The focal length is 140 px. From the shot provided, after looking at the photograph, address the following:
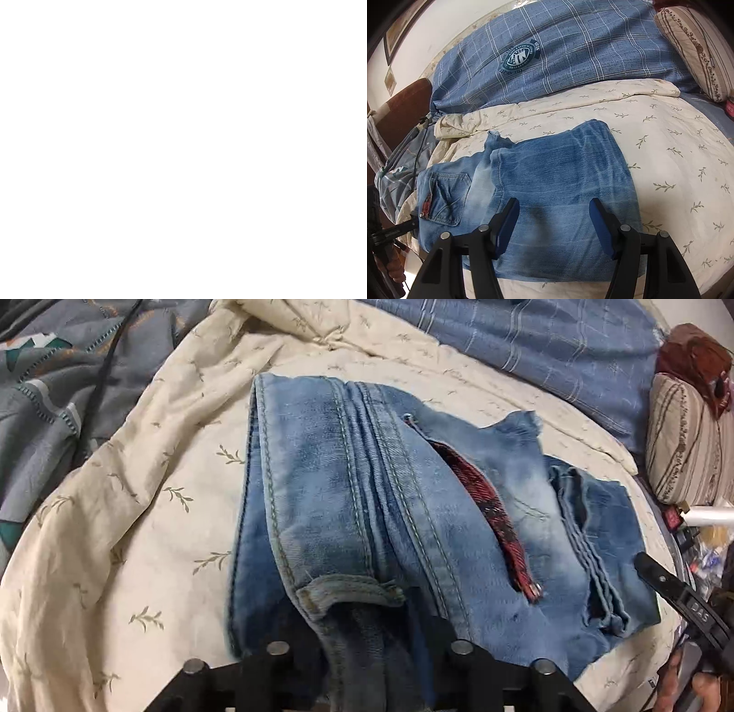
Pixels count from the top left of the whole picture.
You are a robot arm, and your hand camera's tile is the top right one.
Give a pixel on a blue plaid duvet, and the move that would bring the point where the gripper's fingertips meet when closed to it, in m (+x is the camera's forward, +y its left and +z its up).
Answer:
(562,57), offset (0.229, -0.028, 0.367)

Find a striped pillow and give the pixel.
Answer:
[695,50]

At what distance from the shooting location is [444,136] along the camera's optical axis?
1.328ft

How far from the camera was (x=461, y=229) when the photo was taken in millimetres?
154

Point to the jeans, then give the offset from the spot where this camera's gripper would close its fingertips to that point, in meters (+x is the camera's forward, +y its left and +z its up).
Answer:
(562,170), offset (0.027, -0.009, 0.027)

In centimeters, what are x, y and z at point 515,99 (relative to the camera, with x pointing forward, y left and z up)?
(43.9, 12.9, 21.4)

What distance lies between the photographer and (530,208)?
0.15m

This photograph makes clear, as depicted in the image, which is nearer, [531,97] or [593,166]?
[593,166]

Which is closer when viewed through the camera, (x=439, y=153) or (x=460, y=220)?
(x=460, y=220)

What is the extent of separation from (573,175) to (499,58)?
528 mm

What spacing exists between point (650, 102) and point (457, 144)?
591 mm

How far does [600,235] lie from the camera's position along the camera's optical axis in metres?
0.08

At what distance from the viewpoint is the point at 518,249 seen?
0.404 feet

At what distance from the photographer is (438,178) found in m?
0.22

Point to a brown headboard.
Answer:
[401, 110]

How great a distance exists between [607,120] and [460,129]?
49.4 centimetres

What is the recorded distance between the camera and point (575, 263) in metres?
0.10

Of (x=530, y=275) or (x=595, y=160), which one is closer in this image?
(x=530, y=275)

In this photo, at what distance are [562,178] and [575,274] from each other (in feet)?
0.32

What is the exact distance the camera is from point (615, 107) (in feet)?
0.84

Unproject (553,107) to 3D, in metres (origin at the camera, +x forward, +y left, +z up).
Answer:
(0.344, -0.002, 0.140)
